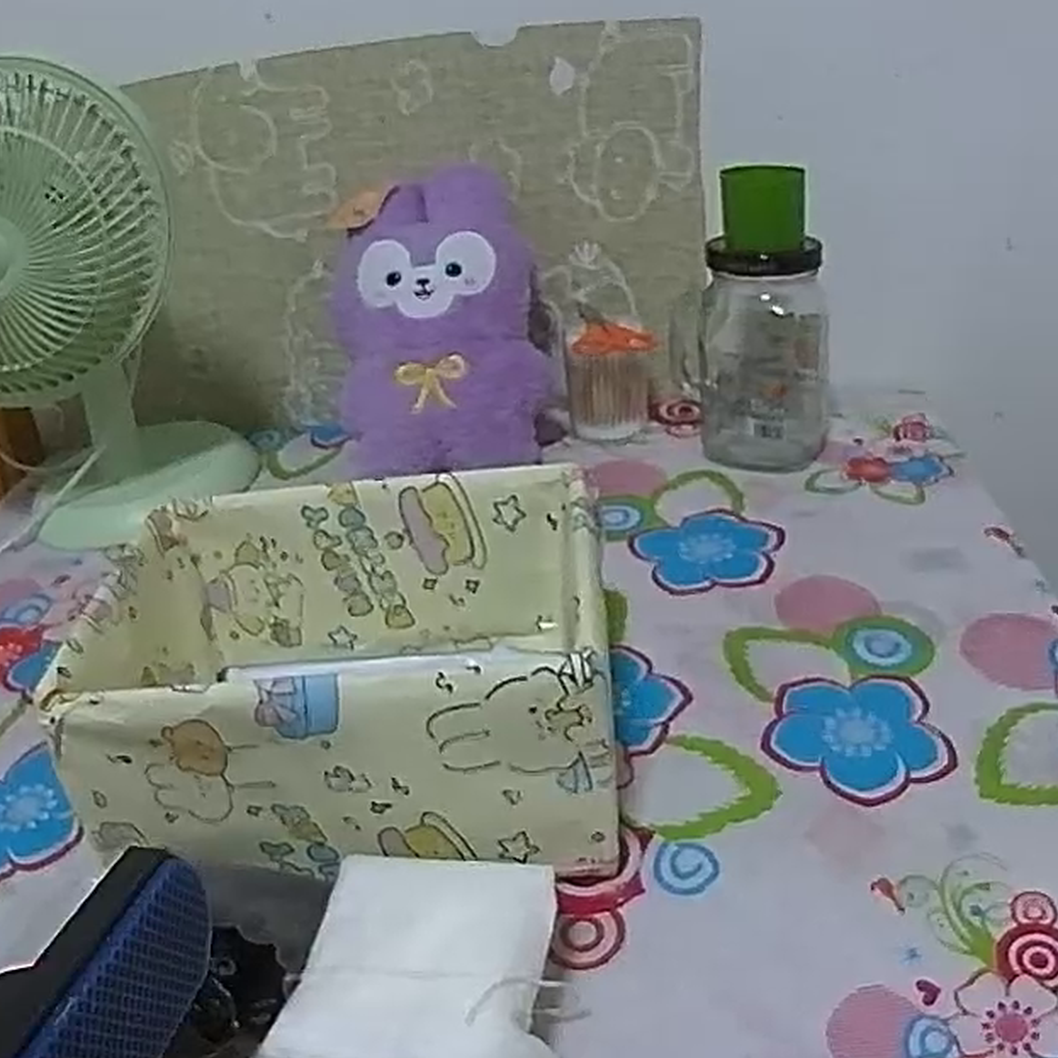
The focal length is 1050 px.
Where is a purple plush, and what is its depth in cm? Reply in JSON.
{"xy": [430, 323], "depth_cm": 63.6}
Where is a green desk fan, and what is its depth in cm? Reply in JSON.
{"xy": [19, 272], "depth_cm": 49.4}
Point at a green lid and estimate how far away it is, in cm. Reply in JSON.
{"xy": [763, 209], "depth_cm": 59.3}
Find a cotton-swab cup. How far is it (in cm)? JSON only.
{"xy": [608, 374], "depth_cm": 69.0}
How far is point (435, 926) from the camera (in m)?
0.287
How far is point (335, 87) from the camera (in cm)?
66.4
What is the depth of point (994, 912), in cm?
33.9
